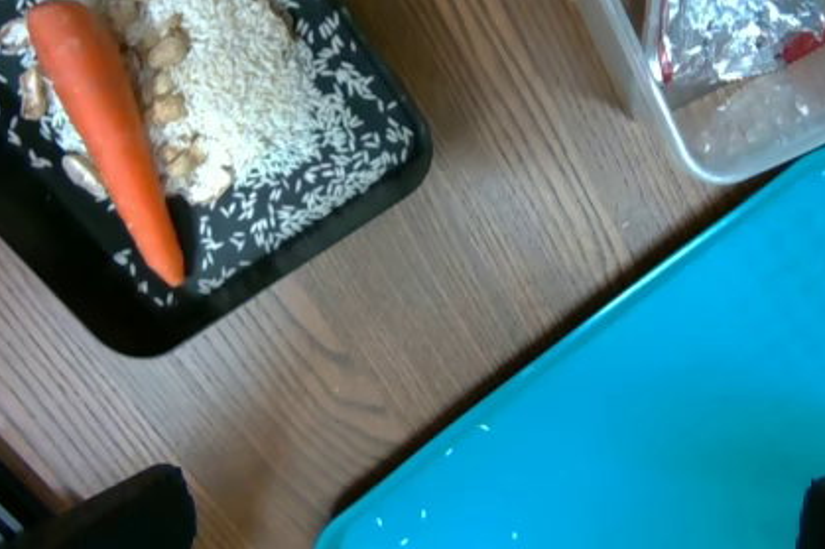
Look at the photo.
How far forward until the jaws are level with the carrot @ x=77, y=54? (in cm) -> Something like 20.3 cm.
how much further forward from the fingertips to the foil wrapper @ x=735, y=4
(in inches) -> Something like 9.4 in.
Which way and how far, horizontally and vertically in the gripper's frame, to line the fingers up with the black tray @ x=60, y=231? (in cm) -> Move 21.4 cm to the left and 4.5 cm down.
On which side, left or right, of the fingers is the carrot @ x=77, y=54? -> Confirmed: left.
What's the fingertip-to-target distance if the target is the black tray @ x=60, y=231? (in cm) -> 30.7 cm, roughly.
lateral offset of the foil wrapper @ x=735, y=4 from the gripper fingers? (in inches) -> Looks like 4.2 in to the right.
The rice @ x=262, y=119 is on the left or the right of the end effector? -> Left, judging by the image.
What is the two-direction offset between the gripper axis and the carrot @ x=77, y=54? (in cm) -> To line the gripper up with the carrot @ x=77, y=54 in its own frame, it should move 17.4 cm to the left and 3.9 cm up.
